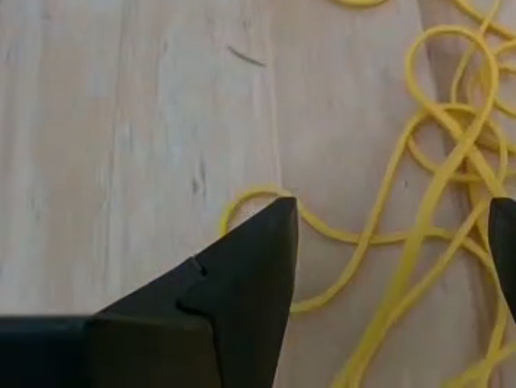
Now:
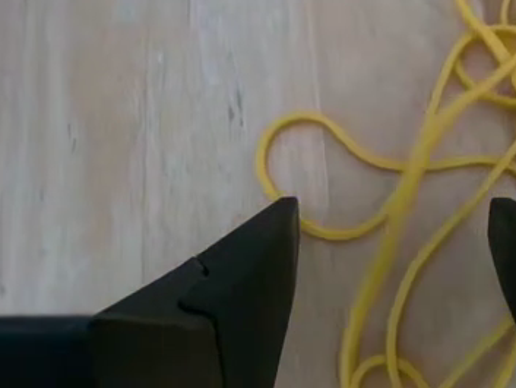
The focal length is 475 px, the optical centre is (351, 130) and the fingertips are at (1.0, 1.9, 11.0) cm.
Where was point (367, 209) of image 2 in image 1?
[327, 280]
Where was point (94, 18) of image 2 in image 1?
[64, 90]
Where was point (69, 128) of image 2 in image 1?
[33, 201]
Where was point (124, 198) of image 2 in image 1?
[86, 270]
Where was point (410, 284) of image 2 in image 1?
[373, 351]
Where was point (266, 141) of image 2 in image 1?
[228, 214]
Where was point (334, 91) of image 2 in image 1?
[294, 165]
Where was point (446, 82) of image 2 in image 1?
[400, 157]
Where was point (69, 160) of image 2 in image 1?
[31, 234]
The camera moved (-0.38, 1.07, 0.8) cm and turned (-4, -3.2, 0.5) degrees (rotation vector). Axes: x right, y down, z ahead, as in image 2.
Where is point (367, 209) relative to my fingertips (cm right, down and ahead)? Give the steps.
Same point in image 1: (327, 280)
Lens distortion: small
Without the rotation = (327, 280) rotated by (4, 3.2, -0.5) degrees = (355, 244)
Parallax in y = 244 - 209 = 35 px
Pixels from centre = 244 - 130 = 114 px
Depth = (focal length × move down - pixels from centre × move ahead) / parallax = (475 × 1.07 - 114 × 0.8) / 35 = (508.25 - 91.2) / 35 = 417.05 / 35 = 11.9 cm
Right of the camera = (x - centre x) × depth / focal length = (367 - 351) × 11.9 / 475 = 0.4 cm
Down from the camera = (y - centre y) × depth / focal length = (209 - 130) × 11.9 / 475 = 2.0 cm
Offset = (right, down, depth) - fingertips = (0.4, 2.0, 11.9) - (1.0, 1.9, 11.0) = (-0.6, 0.1, 0.9) cm
Between the fingers? maybe
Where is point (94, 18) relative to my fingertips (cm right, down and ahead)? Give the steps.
Same point in image 1: (64, 90)
Lens distortion: small
Without the rotation = (64, 90) rotated by (4, 3.2, -0.5) degrees = (96, 60)
Parallax in y = 60 - 18 = 42 px
Pixels from centre = 60 - 130 = -70 px
Depth = (focal length × move down - pixels from centre × move ahead) / parallax = (475 × 1.07 - (-70) × 0.8) / 42 = (508.25 - (-56)) / 42 = 564.25 / 42 = 13.4 cm
Right of the camera = (x - centre x) × depth / focal length = (94 - 351) × 13.4 / 475 = -7.3 cm
Down from the camera = (y - centre y) × depth / focal length = (18 - 130) × 13.4 / 475 = -3.2 cm
Offset = (right, down, depth) - fingertips = (-7.3, -3.2, 13.4) - (1.0, 1.9, 11.0) = (-8.3, -5.1, 2.4) cm
Between the fingers? no
